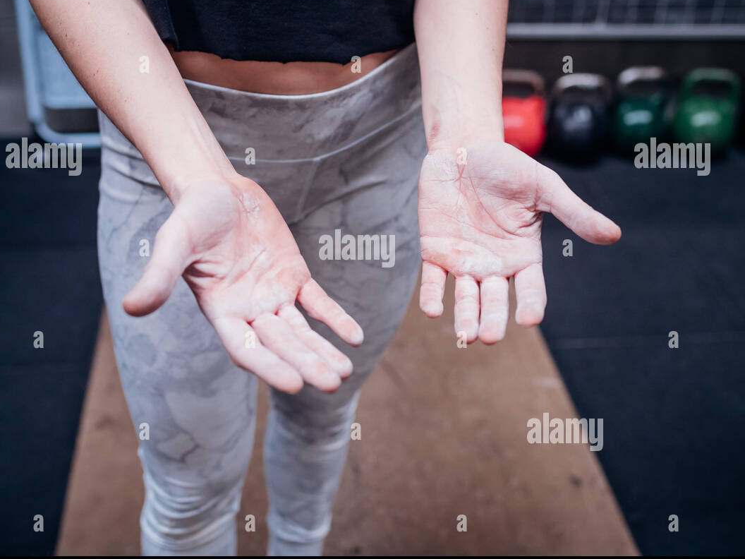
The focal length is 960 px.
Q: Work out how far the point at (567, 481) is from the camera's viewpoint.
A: The camera is 1.84 m from the point at (567, 481).
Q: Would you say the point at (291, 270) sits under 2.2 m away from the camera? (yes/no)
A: Yes.
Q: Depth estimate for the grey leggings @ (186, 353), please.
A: Looks like 1.27 m.
